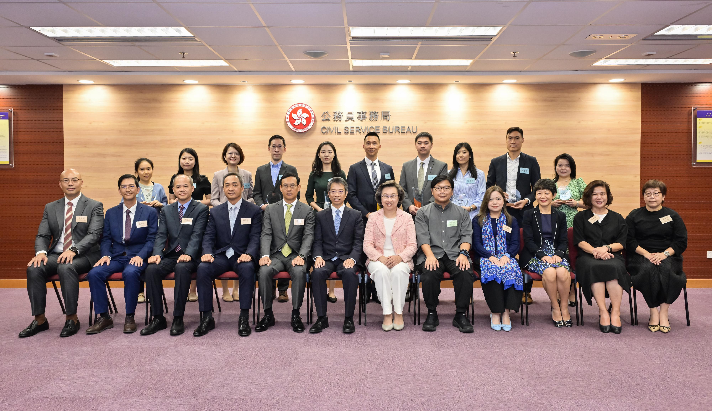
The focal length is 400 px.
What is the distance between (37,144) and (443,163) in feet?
22.4

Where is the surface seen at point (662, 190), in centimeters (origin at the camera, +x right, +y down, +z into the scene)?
(314, -16, 411)

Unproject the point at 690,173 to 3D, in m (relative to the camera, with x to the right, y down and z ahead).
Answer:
(5.61, -0.53, 6.72)

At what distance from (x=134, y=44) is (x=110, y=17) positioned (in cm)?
78

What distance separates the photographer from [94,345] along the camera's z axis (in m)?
3.57

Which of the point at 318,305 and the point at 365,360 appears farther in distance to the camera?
the point at 318,305

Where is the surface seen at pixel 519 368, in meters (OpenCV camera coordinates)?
(1.23, 1.23, 3.01)

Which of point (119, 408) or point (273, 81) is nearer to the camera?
point (119, 408)

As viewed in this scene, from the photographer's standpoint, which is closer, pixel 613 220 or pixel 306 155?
pixel 613 220

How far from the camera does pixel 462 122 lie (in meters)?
6.75

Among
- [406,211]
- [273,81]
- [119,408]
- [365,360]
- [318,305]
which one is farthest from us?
[273,81]

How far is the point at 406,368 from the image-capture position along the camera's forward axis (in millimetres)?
3033

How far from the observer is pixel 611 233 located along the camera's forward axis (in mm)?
4121

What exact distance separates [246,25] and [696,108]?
7.24 metres

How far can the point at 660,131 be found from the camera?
6.70m

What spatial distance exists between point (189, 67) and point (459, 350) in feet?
18.0

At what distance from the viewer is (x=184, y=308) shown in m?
3.91

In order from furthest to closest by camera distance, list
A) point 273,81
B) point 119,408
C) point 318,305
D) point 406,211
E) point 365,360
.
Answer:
1. point 273,81
2. point 406,211
3. point 318,305
4. point 365,360
5. point 119,408

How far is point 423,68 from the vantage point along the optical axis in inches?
243

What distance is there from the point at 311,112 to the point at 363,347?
437 centimetres

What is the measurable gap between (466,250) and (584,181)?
13.1 feet

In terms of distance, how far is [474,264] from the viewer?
13.8 ft

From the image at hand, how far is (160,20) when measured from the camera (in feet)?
14.5
